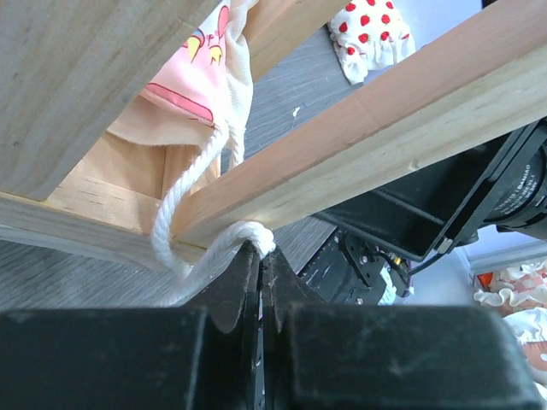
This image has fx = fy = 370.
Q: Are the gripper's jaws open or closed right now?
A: The black jaws look closed, with their tips meeting at the rope.
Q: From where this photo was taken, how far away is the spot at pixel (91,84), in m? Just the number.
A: 0.078
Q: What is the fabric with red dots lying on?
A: The grey surface
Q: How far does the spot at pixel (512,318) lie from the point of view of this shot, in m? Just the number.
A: 0.615
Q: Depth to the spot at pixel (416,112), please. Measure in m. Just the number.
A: 0.083
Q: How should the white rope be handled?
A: Grip it firmly and pull slowly so it doesn't snag on the wooden bars.
